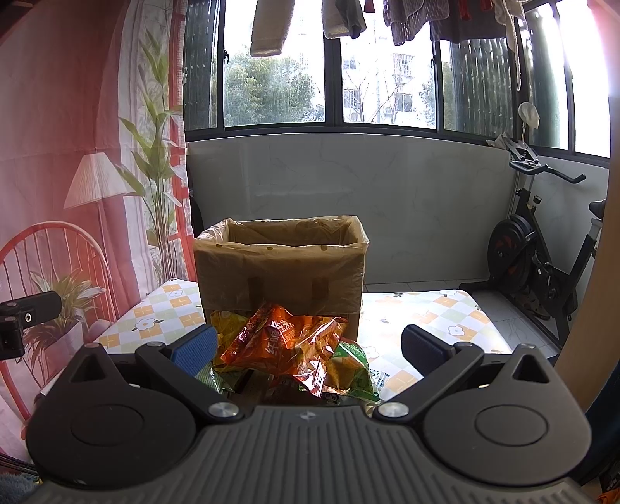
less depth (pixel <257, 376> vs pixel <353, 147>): Pixel <257, 376>
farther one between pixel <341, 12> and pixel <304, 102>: Pixel <304, 102>
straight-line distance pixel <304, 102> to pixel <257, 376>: 1.7 meters
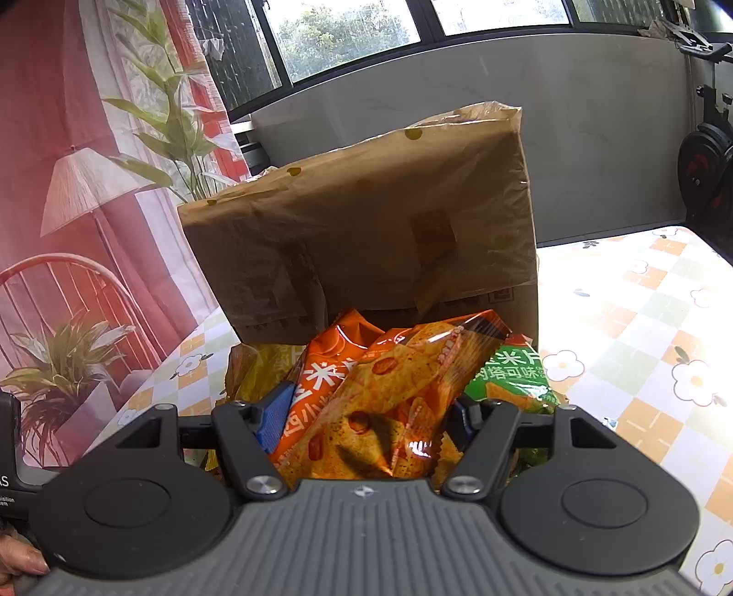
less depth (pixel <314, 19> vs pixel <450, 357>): Pixel <450, 357>
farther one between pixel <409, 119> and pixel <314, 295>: Pixel <409, 119>
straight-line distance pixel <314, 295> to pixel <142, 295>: 0.5 meters
